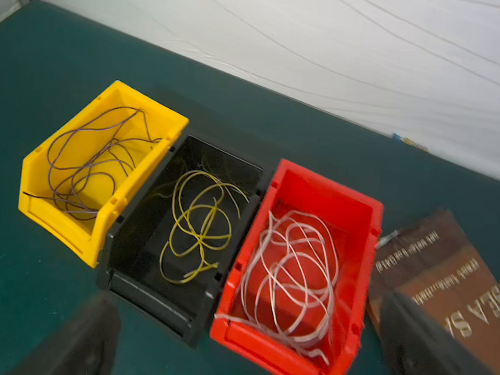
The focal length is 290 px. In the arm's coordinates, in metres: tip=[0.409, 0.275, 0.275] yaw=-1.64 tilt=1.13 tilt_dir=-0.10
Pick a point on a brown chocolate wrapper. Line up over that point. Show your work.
Brown chocolate wrapper: at (461, 286)
Where the gripper would land: (231, 364)
Error right in the image: about 0.261 m
Error up in the image: about 0.070 m
Image right, in the arm's axes = (cos(yaw), sin(yaw)) = (cos(-1.64), sin(-1.64)) = (-0.069, -0.998)
Image up, in the arm's axes = (-sin(yaw), cos(yaw)) = (0.998, -0.069)
Move = error right * image right + error up * image up = 0.261 * (-0.069, -0.998) + 0.070 * (0.998, -0.069) = (0.052, -0.265) m
Goal = tip + move = (0.409, 0.275) + (0.052, -0.265) = (0.461, 0.010) m
Length of the move = sqrt(0.052^2 + (-0.265)^2) = 0.270 m
Lined up already (within 0.02 m)? 0.270 >= 0.02, so no
